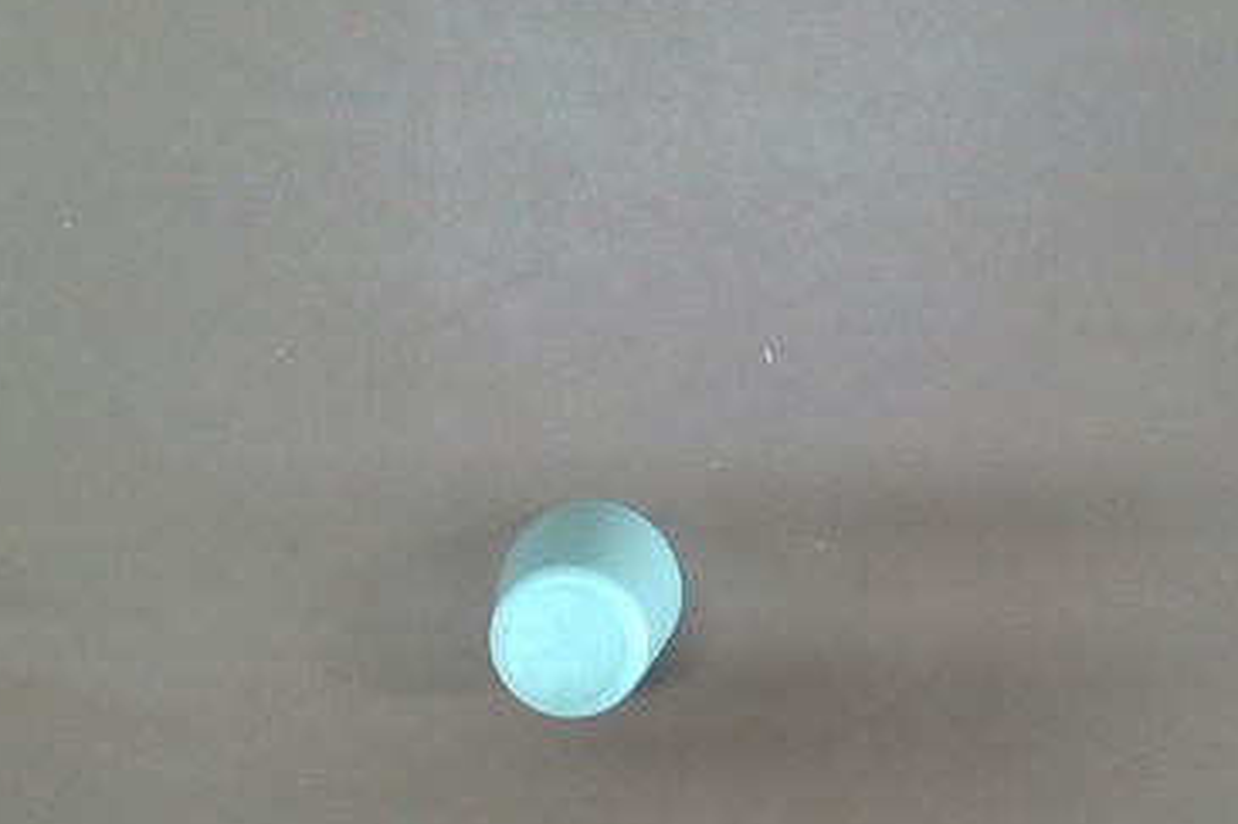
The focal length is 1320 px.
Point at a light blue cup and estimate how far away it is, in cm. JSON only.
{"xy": [588, 601], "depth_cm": 45.9}
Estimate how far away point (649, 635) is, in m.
0.476
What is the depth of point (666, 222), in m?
0.522
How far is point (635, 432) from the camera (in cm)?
53.7
